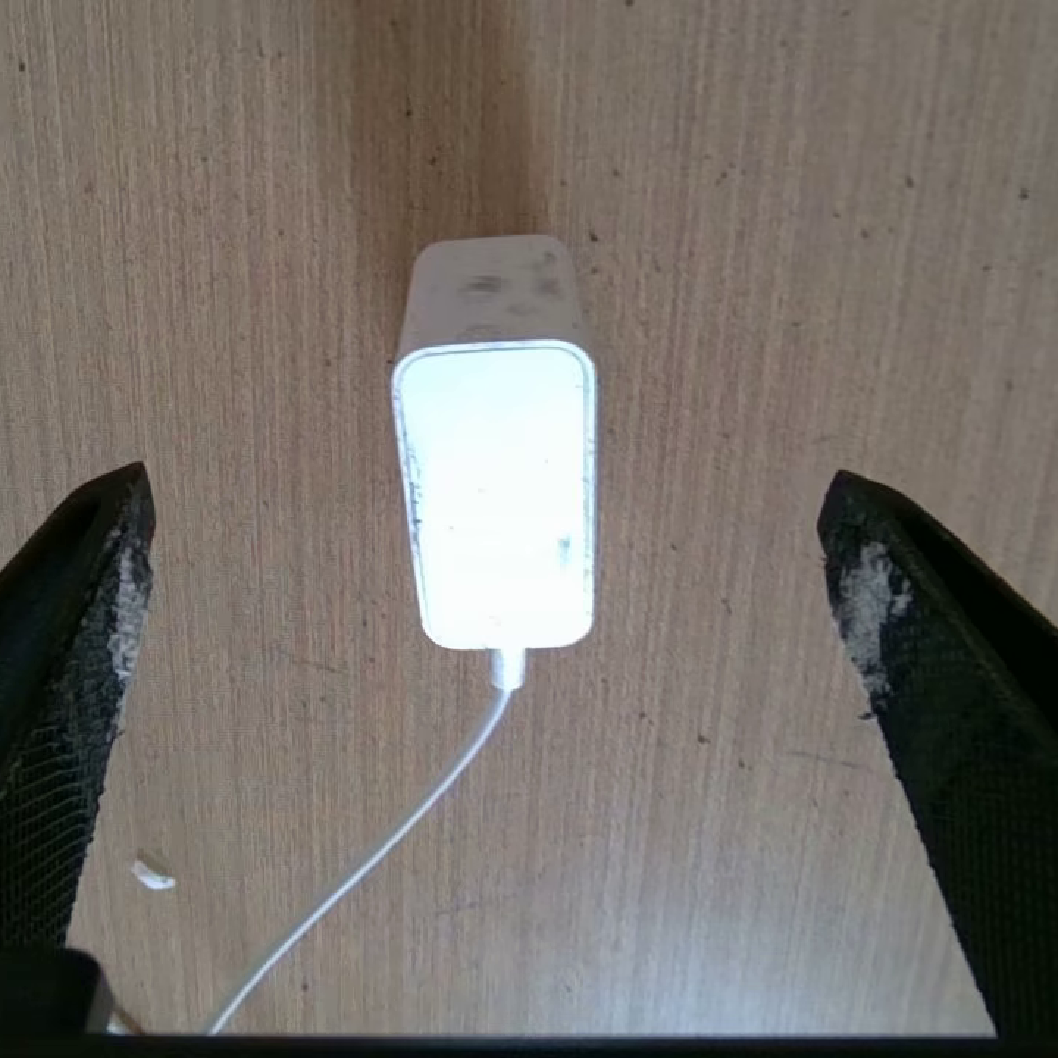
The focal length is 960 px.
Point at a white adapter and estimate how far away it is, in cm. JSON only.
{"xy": [495, 376], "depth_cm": 12.2}
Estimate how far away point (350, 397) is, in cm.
19.1
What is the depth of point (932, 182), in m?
0.171
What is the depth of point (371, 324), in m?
0.186
